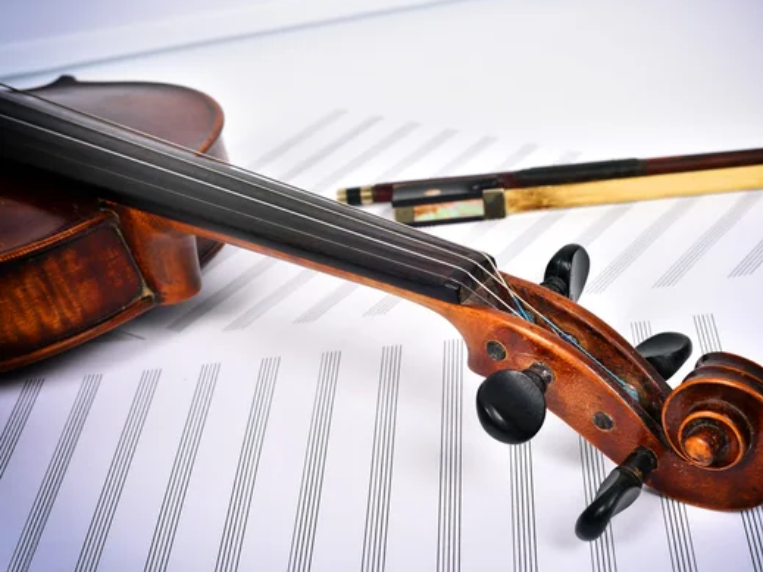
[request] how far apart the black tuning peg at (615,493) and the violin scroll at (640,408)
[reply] 28mm
